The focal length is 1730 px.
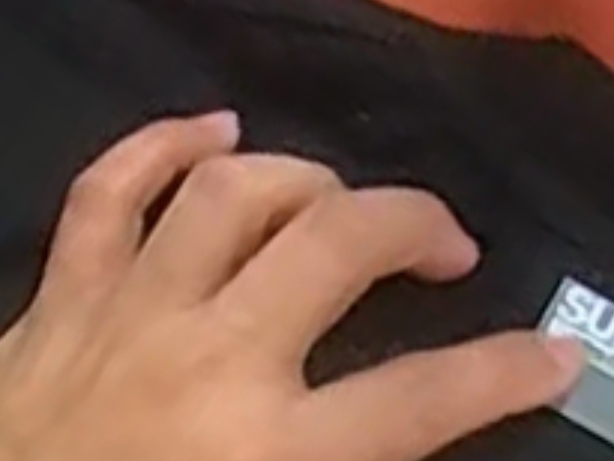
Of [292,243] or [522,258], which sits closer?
[292,243]

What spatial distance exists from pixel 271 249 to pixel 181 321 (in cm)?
2.4

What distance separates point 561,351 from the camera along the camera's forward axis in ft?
1.256

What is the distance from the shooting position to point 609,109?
404 millimetres

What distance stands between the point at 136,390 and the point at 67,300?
0.110 feet

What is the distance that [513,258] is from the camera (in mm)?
404

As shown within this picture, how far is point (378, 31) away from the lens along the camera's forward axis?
0.403 meters

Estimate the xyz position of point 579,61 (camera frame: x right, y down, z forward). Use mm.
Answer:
(63, -39, 403)

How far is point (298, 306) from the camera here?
0.361 metres

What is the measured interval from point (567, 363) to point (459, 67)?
0.239 feet

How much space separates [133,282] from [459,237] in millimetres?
76

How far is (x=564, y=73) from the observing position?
0.403 metres

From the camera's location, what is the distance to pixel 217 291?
36.8 cm

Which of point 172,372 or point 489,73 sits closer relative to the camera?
point 172,372

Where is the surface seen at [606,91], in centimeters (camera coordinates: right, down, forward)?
(7.0, -3.2, 40.4)

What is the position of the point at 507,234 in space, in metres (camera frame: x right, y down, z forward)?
(0.047, 0.001, 0.405)

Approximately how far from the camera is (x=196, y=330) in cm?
36.0

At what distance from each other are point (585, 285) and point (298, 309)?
0.253 feet

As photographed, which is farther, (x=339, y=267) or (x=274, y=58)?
(x=274, y=58)

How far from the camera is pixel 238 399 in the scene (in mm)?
353

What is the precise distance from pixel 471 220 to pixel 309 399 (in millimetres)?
69
